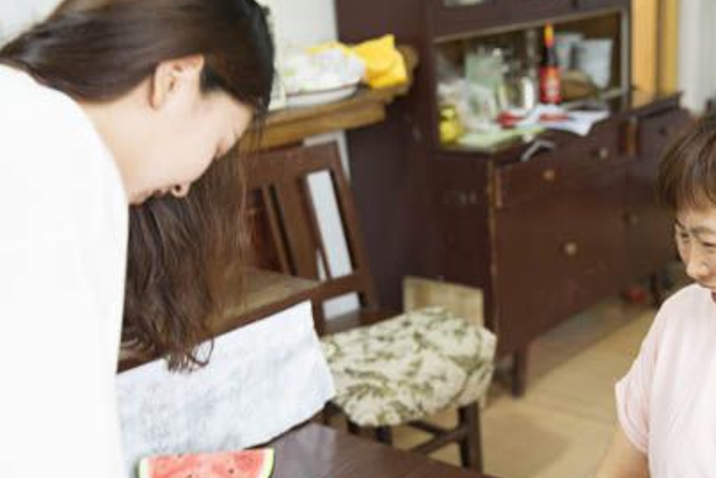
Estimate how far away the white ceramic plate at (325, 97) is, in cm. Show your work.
Endpoints: (285, 102), (356, 92)
Real size ≈ 21.3 cm
Size in the image = √((356 − 285)² + (102 − 92)²) = 72 px
Focal length ≈ 950 px
Distance from the camera = focal length × real size / size in the image = 950 × 21.3 / 72 = 281.0 cm
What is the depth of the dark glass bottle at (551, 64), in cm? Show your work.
Endpoints: (549, 23), (549, 104)
Real size ≈ 32.3 cm
Size in the image = 104 − 23 = 81 px
Distance from the camera = focal length × real size / size in the image = 950 × 32.3 / 81 = 378.8 cm
